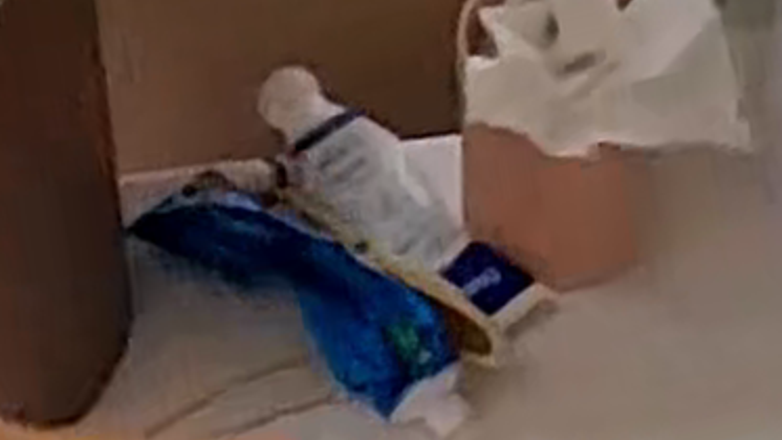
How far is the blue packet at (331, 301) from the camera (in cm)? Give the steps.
Opposite edges: (174, 191), (439, 383)
Physical size: about 13.7 cm
Size in pixels = sqrt((439 - 174)^2 + (383 - 191)^2) = 327 px
Focal length: about 1660 px
Depth = focal length * physical size / size in pixels = 1660 * 13.7 / 327 = 69.5 cm
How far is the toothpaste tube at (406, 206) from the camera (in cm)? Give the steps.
Opposite edges: (258, 94), (542, 310)
Physical size: about 15.7 cm
Size in pixels = sqrt((542 - 258)^2 + (310 - 94)^2) = 357 px
Depth = focal length * physical size / size in pixels = 1660 * 15.7 / 357 = 73.0 cm
